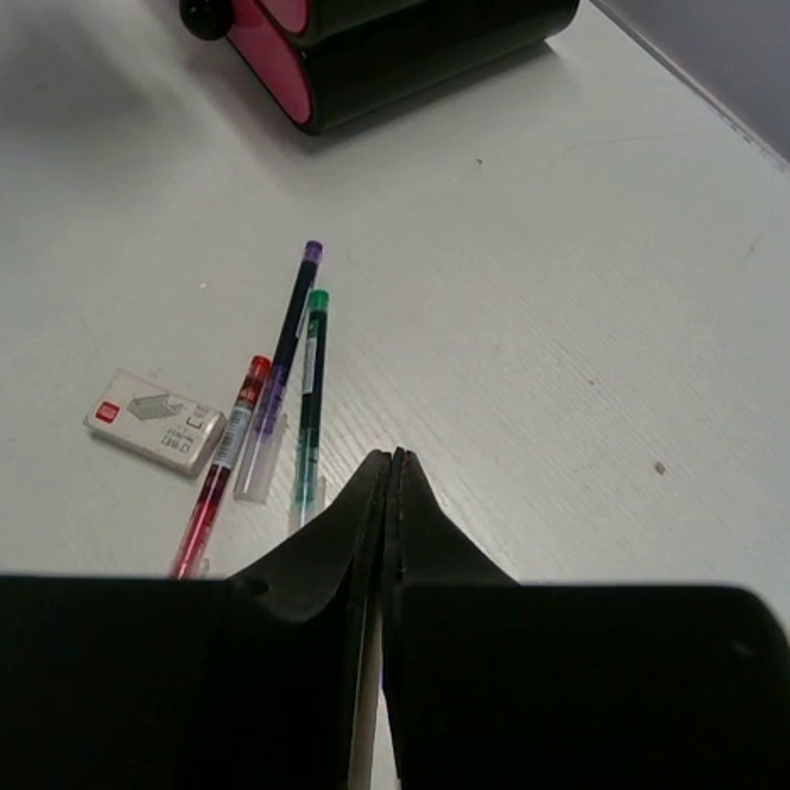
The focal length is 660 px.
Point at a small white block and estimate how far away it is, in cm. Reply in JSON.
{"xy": [156, 422], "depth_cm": 29.7}
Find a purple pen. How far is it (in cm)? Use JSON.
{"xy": [287, 338], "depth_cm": 33.3}
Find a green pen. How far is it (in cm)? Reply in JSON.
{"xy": [313, 382], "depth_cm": 32.3}
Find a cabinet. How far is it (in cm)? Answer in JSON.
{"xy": [421, 31], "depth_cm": 36.7}
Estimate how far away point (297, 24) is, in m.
0.31
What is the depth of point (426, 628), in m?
0.03
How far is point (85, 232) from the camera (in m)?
0.35
